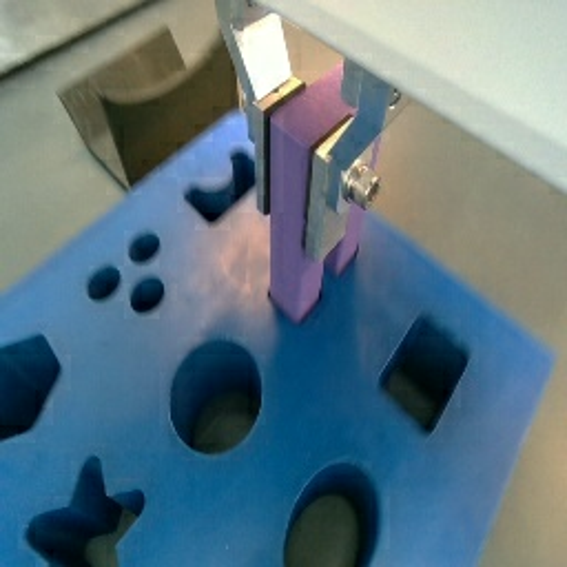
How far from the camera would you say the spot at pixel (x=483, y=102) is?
6.2 cm
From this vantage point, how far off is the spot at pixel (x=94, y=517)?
15.4 cm
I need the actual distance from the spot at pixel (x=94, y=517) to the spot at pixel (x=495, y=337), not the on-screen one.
19.9 cm
